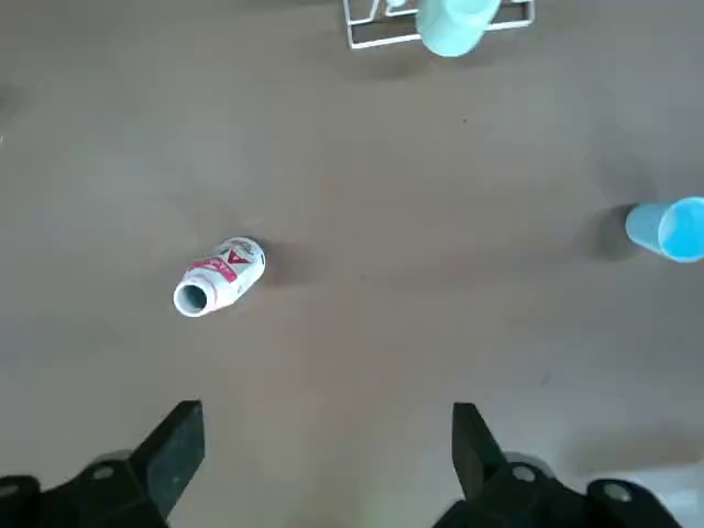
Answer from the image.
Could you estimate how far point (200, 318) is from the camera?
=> 62.1 cm.
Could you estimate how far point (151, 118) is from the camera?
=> 55.9 cm.
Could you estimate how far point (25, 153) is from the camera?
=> 56.9 cm.
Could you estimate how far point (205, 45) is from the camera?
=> 54.0 cm.
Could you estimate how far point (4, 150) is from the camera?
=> 56.8 cm.
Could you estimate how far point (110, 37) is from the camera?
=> 53.7 cm.
